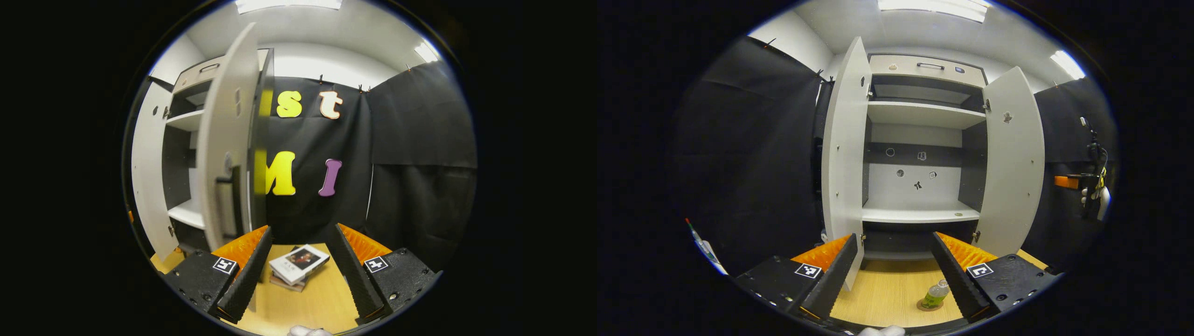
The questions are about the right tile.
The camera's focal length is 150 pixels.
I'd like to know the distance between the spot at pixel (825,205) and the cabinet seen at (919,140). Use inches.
Looks like 23.1 inches.
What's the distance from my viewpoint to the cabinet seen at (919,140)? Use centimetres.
71.6 centimetres or so.
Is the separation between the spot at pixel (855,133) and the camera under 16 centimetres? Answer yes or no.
no
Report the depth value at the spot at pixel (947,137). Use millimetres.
Maybe 723 millimetres.
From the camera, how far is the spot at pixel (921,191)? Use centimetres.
I'd say 74.5 centimetres.
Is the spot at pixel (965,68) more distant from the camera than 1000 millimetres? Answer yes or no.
no
